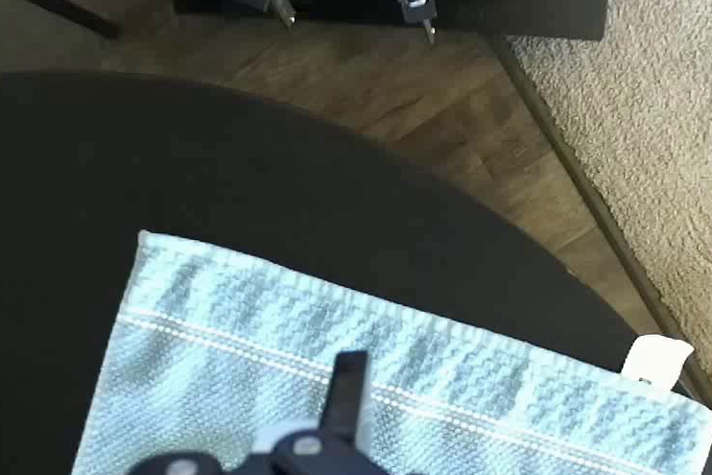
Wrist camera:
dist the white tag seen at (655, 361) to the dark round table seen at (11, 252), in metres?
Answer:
Approximately 0.432 m.
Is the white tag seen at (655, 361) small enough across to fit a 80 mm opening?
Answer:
yes
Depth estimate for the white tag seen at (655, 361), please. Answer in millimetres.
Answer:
Roughly 465 mm from the viewpoint.
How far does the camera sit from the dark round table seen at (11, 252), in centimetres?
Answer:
Approximately 46.5 cm.
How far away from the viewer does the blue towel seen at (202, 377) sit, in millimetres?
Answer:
472 mm, roughly.
